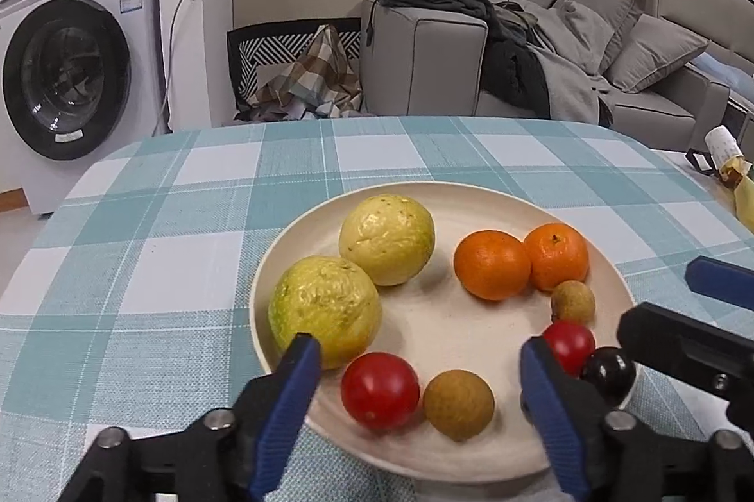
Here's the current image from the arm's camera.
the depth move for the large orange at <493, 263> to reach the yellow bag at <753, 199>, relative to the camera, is farther
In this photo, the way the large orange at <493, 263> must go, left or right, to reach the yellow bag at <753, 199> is right.
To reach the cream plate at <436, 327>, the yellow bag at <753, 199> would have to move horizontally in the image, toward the left.
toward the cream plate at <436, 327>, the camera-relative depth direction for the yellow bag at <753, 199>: closer
